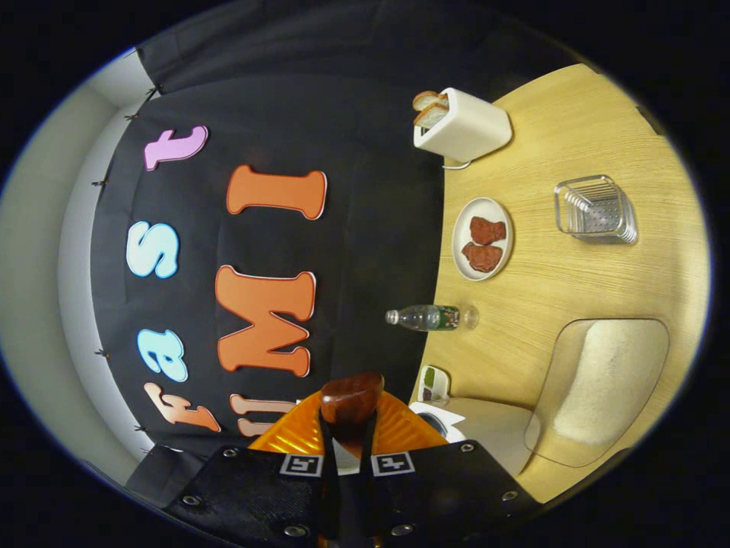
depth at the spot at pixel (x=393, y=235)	71.6 cm.
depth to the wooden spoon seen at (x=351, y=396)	8.7 cm.
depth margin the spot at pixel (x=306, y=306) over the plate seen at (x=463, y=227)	9.4 cm.
